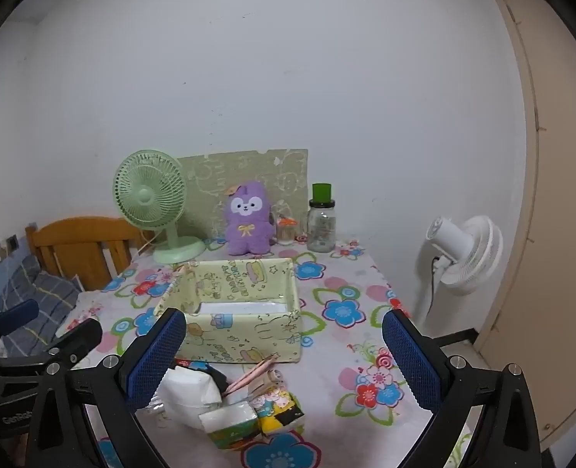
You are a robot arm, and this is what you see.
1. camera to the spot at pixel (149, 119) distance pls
Around 63.6 cm.
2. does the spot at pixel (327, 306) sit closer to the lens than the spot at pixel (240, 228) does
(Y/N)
Y.
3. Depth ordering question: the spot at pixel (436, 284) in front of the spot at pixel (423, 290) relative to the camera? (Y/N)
Y.
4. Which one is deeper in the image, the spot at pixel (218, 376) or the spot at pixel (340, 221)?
The spot at pixel (340, 221).
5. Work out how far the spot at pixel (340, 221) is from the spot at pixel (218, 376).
Around 63.8 cm.
